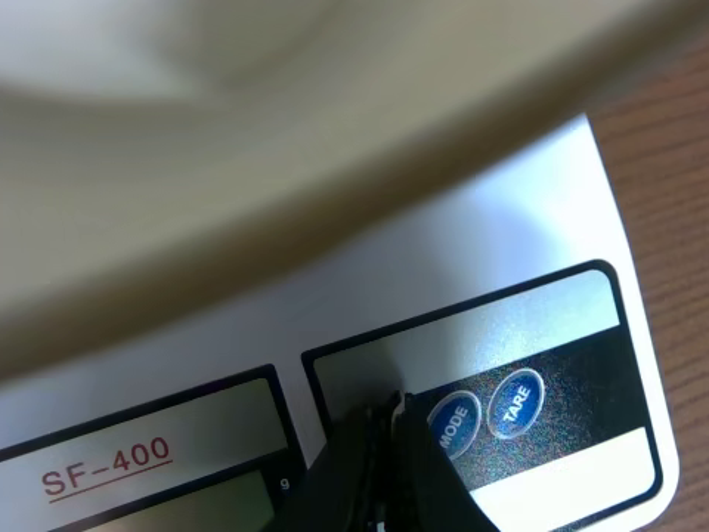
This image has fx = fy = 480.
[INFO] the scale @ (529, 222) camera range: 97 mm
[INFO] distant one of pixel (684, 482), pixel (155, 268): pixel (684, 482)
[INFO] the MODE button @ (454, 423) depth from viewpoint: 97 mm
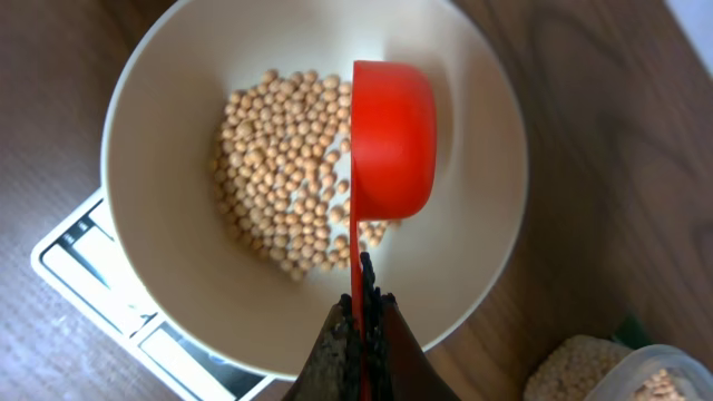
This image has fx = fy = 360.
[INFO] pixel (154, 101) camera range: 138 mm
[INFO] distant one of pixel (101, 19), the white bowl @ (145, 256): pixel (101, 19)
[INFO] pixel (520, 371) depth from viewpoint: 286 mm
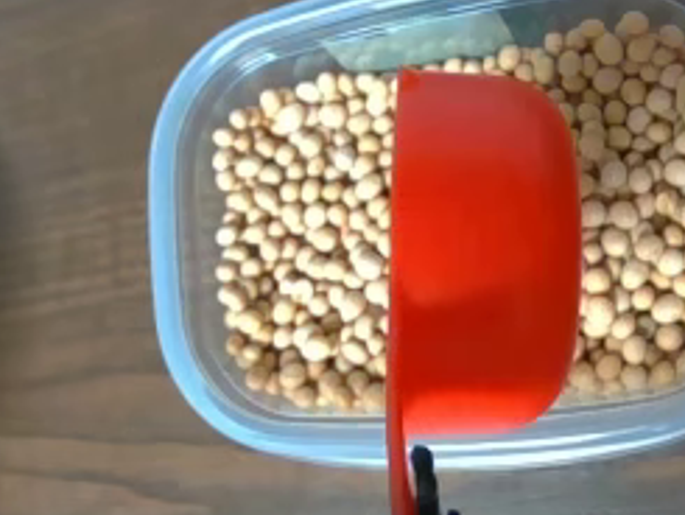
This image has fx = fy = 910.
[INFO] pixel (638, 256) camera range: 211 mm
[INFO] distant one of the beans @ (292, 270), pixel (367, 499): pixel (367, 499)
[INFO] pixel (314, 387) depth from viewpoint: 241 mm
